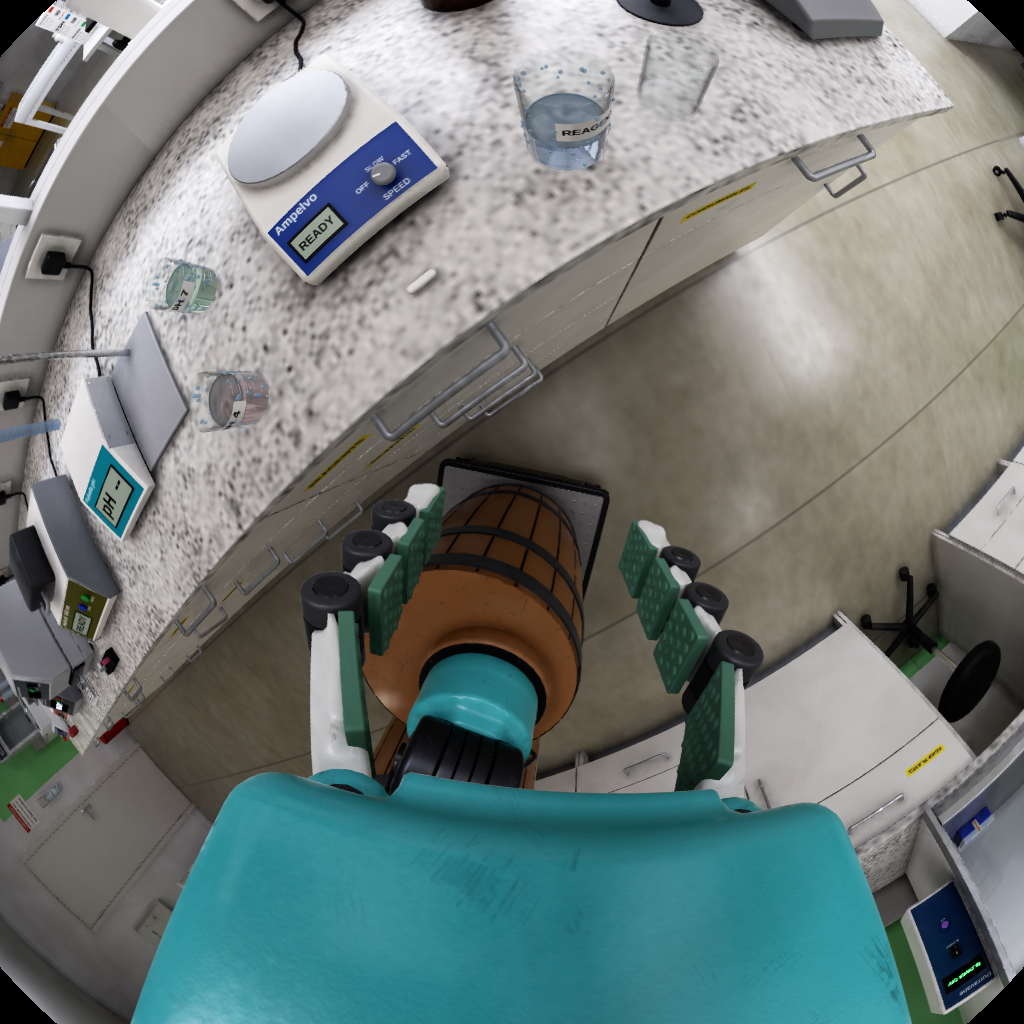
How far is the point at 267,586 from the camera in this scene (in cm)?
152.8

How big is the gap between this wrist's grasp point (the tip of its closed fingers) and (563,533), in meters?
0.737

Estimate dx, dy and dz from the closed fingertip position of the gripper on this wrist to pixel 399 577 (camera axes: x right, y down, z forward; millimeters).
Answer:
(-39, 5, -42)

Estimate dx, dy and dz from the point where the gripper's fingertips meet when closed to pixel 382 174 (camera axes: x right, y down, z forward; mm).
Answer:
(-108, -273, 83)

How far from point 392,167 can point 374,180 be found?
17 mm

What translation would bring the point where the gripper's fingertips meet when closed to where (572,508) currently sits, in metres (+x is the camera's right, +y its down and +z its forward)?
(0.154, -0.022, 0.954)

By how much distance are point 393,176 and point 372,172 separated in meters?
0.017

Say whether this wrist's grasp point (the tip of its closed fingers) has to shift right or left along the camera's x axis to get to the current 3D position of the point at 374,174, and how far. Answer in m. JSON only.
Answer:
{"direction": "left", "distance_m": 0.115}

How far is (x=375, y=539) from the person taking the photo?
0.110 m

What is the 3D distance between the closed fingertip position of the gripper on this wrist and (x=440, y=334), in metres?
0.245

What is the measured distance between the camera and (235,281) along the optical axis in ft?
1.068

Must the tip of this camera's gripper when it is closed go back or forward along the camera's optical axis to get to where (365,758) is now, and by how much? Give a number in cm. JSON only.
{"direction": "back", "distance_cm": 9.1}

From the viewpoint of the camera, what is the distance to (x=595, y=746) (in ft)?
4.990

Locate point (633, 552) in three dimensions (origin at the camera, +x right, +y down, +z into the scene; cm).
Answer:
(4.7, 1.6, 15.3)

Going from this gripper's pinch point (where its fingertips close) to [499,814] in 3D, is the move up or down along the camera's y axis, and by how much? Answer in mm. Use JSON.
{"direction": "down", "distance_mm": 22}

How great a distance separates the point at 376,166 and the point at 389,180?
0.055ft

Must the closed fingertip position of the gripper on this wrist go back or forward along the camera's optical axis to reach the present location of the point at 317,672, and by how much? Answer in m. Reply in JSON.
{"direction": "back", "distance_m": 0.077}

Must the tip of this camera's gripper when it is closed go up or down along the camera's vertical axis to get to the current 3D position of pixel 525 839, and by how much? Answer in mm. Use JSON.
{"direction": "down", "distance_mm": 21}

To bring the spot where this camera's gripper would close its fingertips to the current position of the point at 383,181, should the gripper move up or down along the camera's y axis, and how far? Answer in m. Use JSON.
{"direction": "up", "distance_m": 0.268}

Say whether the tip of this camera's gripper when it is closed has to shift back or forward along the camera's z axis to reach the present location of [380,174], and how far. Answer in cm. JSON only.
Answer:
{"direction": "forward", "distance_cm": 8.3}
